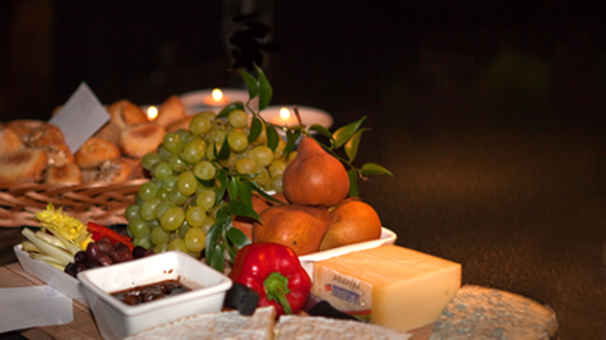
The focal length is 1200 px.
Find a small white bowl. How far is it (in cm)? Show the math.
Position in the image: (156, 310)
Endpoints: (89, 304), (230, 280)
Size in the image = sqrt((230 - 89)^2 + (304 - 280)^2) = 143 px
True size: about 13.0 cm
Depth = focal length * true size / size in the image = 1200 * 13.0 / 143 = 109.1 cm
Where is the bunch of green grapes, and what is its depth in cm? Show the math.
Position in the image: (195, 183)
Endpoints: (133, 238), (265, 126)
Size in the image = sqrt((265 - 133)^2 + (238 - 126)^2) = 173 px
True size: about 19.1 cm
Depth = focal length * true size / size in the image = 1200 * 19.1 / 173 = 132.5 cm
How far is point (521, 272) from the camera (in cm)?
135.6
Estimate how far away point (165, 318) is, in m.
1.068
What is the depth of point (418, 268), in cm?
112.2
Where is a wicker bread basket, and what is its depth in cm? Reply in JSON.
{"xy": [29, 197], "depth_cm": 148.1}
